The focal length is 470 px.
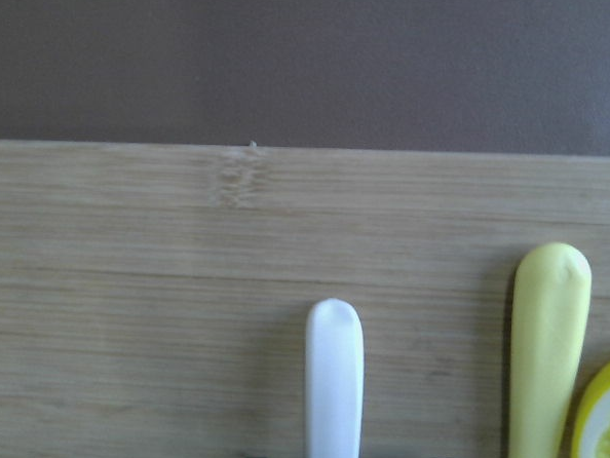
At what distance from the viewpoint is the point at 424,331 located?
14.9 centimetres

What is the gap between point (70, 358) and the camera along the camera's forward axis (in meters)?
0.159

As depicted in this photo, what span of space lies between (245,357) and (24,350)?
0.075 metres

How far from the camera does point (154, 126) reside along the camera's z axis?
0.164 metres

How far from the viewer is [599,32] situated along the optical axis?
0.151 meters

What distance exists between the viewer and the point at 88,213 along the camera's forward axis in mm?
153

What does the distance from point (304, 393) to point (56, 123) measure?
12.6cm

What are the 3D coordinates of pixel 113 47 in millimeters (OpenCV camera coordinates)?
(-66, -62, 162)

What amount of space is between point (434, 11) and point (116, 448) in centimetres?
17.9

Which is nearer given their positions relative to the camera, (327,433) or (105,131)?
(327,433)

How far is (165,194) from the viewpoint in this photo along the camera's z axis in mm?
150

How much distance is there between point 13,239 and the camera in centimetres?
15.6

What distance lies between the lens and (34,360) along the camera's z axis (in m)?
0.159

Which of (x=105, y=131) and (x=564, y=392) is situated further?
(x=105, y=131)

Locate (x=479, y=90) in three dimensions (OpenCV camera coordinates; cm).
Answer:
(5.7, -4.6, 15.5)

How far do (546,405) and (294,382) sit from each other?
0.076m

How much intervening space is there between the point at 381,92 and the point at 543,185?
58mm

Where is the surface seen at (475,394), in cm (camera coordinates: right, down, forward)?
(5.4, 5.2, 15.0)

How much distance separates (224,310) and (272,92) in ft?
0.243

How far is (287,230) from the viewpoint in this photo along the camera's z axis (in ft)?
0.489
